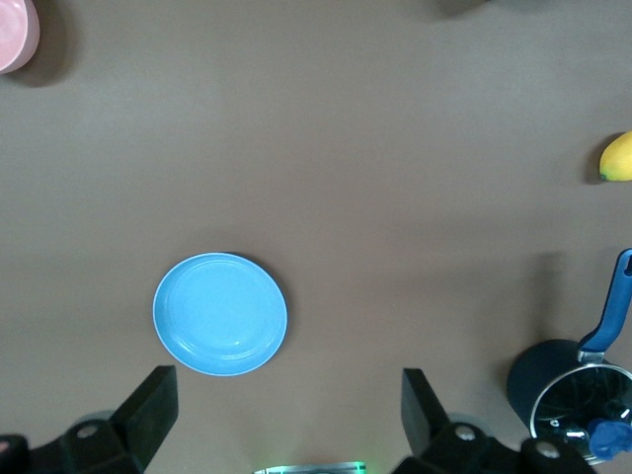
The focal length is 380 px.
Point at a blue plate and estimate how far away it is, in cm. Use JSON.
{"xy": [220, 310], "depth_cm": 58.2}
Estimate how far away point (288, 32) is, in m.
0.50
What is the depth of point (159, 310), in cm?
57.1
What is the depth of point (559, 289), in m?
0.59
